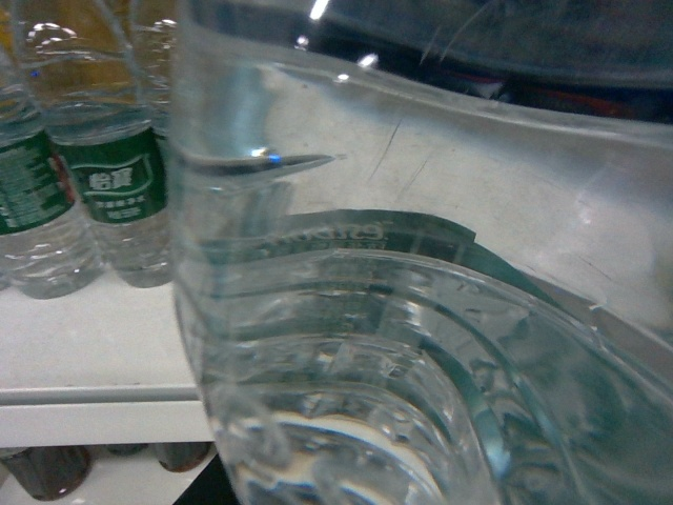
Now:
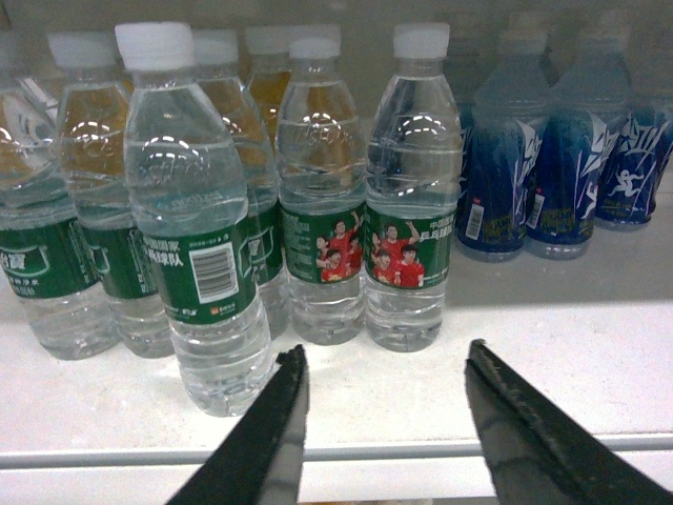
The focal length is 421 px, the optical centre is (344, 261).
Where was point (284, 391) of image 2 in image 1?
on the gripper
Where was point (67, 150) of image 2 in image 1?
out of view
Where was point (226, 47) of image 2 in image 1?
out of view
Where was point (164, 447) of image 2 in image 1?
[41, 389]
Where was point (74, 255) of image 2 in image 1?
out of view
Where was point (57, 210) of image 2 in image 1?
out of view
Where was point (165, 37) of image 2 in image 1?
out of view
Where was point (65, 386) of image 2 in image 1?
out of view
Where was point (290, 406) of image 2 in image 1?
on the gripper
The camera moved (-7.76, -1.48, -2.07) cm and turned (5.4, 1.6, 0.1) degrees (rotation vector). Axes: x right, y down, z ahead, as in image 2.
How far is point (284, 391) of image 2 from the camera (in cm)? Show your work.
Match in image 1: it moves with the camera, so can't triangulate
Depth ≈ 8.3 cm
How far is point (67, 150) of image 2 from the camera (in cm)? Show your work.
Match in image 1: out of view, so can't triangulate
Depth ≈ 24.8 cm
